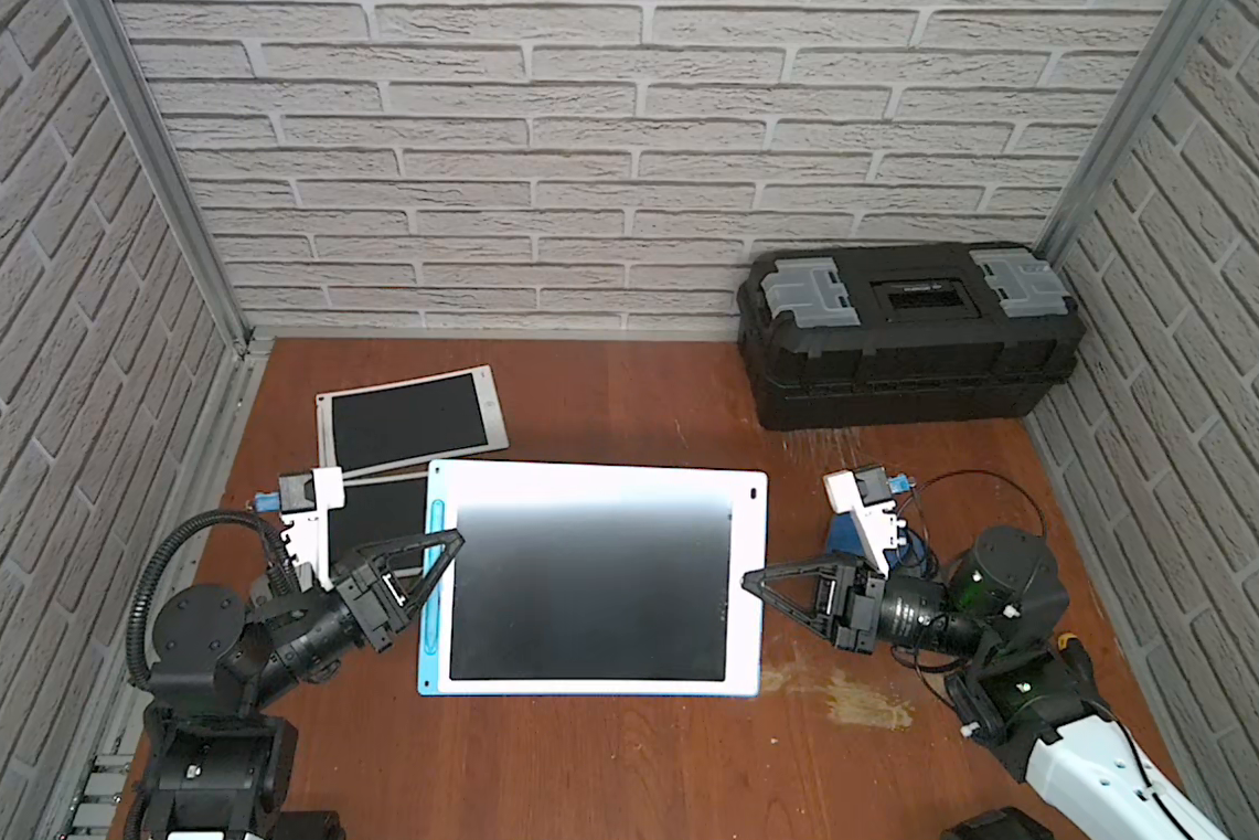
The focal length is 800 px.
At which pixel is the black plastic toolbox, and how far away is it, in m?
(920, 333), 1.001 m
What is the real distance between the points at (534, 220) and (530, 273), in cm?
8.7
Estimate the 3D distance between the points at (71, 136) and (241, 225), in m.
0.275
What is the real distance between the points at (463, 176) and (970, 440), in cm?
78.4
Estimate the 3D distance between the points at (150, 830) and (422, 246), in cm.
82.6
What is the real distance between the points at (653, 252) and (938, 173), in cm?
39.0
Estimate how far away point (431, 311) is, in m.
1.240
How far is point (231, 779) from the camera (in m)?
0.524
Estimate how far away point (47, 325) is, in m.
0.824
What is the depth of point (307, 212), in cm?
110.4
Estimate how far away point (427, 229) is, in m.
1.129
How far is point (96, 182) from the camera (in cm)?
90.8
